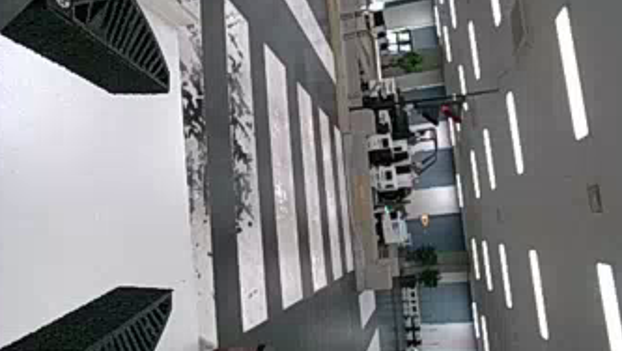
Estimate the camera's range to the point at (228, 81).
I'd say 9.0 feet.
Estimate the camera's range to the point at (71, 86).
I'd say 1.6 feet.
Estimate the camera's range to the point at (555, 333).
I'd say 16.7 feet.
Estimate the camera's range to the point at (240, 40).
I'd say 9.9 feet.
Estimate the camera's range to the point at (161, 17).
I'd say 2.3 feet.
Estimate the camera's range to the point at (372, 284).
I'd say 21.6 feet.
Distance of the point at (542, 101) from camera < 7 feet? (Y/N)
N
